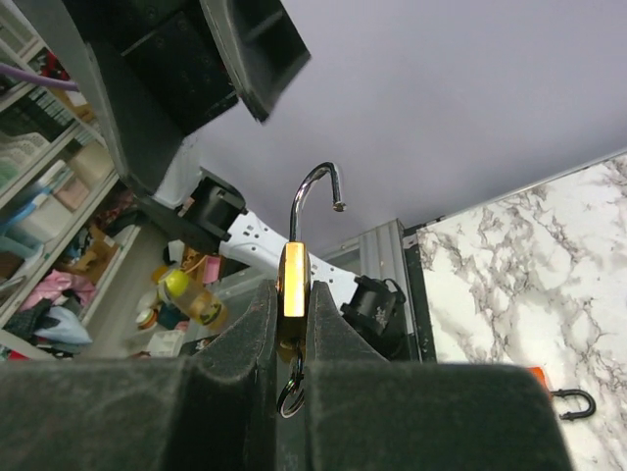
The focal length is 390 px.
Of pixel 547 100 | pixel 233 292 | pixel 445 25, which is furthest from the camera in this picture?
pixel 233 292

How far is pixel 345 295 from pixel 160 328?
6.467 ft

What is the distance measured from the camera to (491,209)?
706 mm

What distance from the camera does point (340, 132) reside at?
0.69 m

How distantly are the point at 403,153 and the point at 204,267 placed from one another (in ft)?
5.68

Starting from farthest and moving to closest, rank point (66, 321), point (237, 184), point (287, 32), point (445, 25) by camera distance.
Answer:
point (66, 321) > point (237, 184) > point (445, 25) > point (287, 32)

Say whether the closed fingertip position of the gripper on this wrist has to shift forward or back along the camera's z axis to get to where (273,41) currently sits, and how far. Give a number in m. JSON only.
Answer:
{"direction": "forward", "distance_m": 0.024}

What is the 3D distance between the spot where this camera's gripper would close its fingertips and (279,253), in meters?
0.38

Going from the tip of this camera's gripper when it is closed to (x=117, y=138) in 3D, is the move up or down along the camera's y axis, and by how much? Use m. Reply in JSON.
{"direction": "up", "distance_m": 0.058}

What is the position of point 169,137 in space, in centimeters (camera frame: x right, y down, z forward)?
(-7.3, -5.0, 19.2)

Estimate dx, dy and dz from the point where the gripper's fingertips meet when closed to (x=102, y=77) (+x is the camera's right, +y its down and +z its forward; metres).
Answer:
(-0.084, -0.087, 0.010)

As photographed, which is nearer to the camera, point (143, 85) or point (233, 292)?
point (143, 85)

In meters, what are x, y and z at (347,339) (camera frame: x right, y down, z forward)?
(0.007, 0.023, 0.087)

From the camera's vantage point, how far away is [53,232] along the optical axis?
1.95 metres

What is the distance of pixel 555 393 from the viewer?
45.4 centimetres

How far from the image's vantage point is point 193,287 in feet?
2.87

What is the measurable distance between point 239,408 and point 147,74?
199mm

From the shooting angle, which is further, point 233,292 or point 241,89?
point 233,292

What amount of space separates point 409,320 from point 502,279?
0.16 meters

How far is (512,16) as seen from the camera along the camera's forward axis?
549mm

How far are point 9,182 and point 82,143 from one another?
576 millimetres

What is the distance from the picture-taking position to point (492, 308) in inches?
22.77

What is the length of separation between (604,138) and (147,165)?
2.563 feet

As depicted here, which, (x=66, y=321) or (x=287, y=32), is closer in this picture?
(x=287, y=32)

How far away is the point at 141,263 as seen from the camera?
2.63 metres

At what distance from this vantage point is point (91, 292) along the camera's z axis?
196.7 centimetres

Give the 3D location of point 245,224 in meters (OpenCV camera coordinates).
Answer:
(-0.096, -0.018, 0.526)
